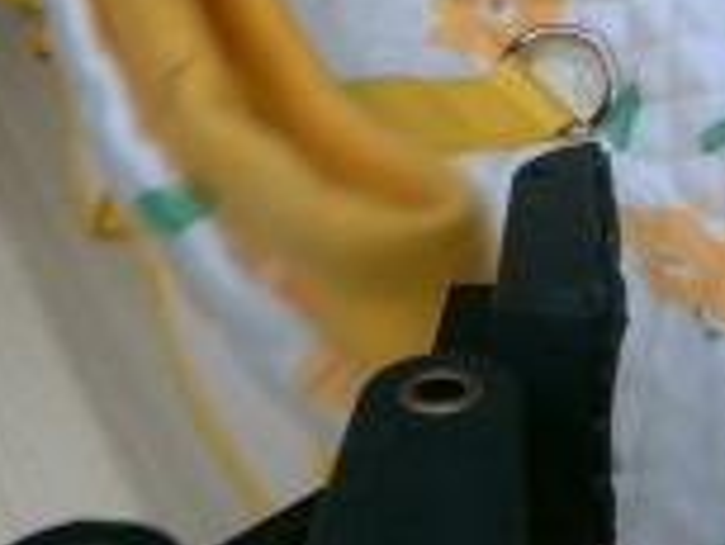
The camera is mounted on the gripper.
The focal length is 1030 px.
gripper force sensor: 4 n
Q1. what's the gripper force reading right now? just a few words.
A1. it reads 4 n

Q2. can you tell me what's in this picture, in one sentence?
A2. a dark gripper is up close to a quilted, flower-patterned fabric item with yellow trim, which looks a bit like a bag.

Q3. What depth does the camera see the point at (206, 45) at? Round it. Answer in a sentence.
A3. Looking through the camera, the point at (206, 45) is about 5 inches away.

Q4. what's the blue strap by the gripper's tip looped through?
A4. the strap is actually yellow, and it's looped through a d-shaped ring.

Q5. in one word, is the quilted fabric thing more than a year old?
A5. unknown

